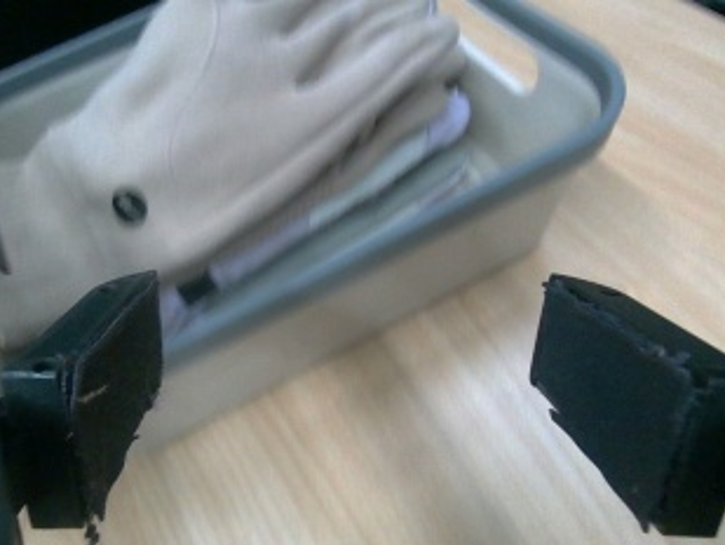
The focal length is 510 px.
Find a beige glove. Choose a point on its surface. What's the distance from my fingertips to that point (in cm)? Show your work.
Where the fingertips would meet: at (337, 311), depth ≈ 11.2 cm
Beige glove: at (240, 99), depth ≈ 19.1 cm
Ahead = object depth - fingertip depth = 19.1 - 11.2 = 7.9 cm
Right of the fingertips ≈ -3.0 cm
Down from the fingertips ≈ -7.5 cm
Distance = √(ahead² + right² + down²) = √(7.9² + (-3.0)² + (-7.5)²) = 11.3 cm
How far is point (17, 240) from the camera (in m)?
0.21
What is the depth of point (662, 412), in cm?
6.6
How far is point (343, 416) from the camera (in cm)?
23.0
